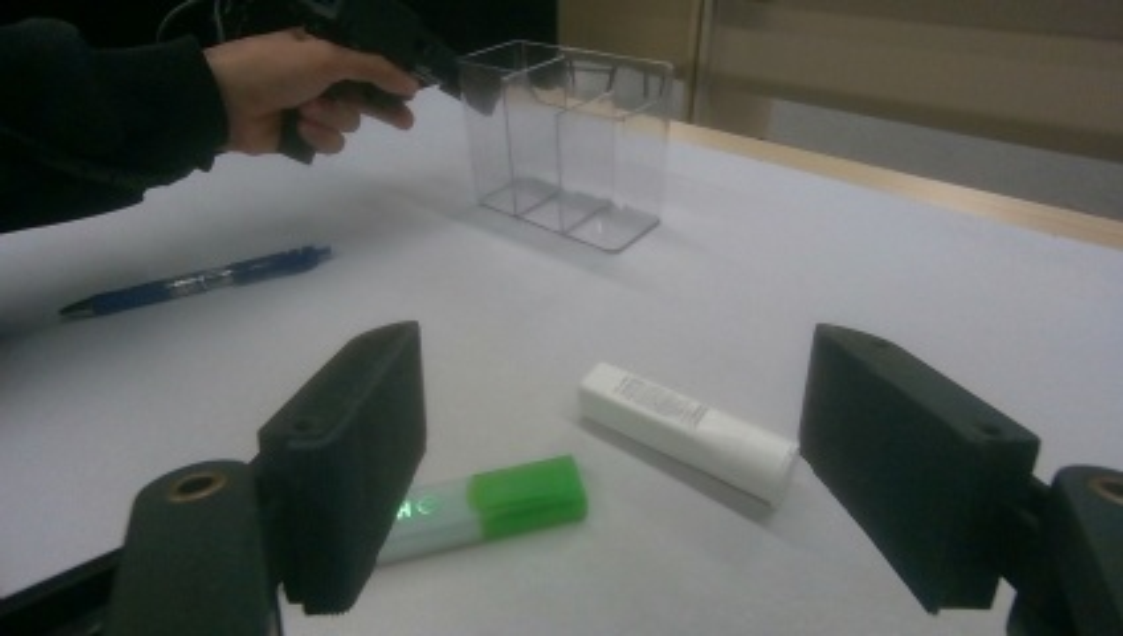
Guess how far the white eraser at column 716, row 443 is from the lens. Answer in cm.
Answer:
21.4 cm.
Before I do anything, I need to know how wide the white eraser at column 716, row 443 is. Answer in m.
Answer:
0.024 m.
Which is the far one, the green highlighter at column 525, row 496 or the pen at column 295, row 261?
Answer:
The pen.
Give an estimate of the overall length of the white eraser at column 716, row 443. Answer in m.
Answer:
0.089 m.
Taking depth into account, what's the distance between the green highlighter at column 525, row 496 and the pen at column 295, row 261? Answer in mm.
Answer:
235 mm.
